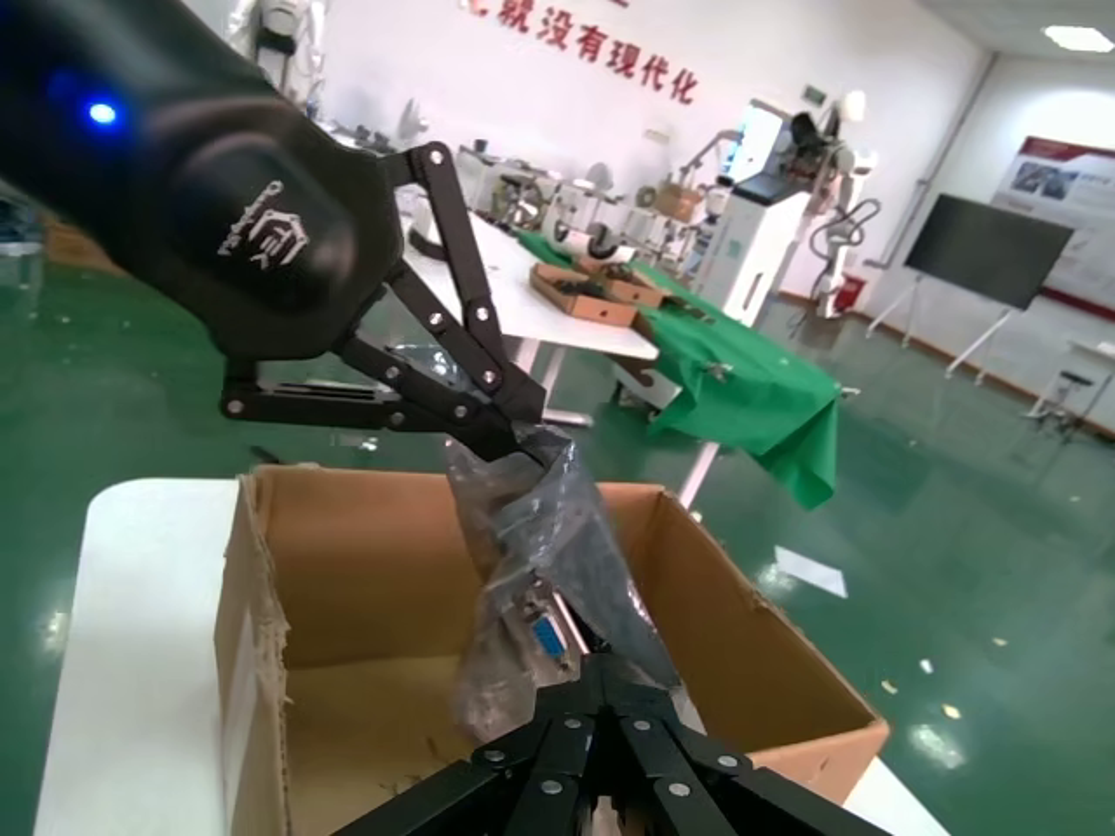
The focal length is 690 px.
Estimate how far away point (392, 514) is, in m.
0.453
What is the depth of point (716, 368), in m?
1.640
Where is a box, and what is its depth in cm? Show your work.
Pixel: (589, 309)
Edge pixels: (532, 268), (627, 326)
Apparent size = √((627 − 532)² + (326 − 268)²) = 111 px
Physical size ≈ 29.0 cm
Distance = focal length × physical size ÷ apparent size = 690 × 29.0 ÷ 111 = 180.3 cm
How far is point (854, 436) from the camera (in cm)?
411.4
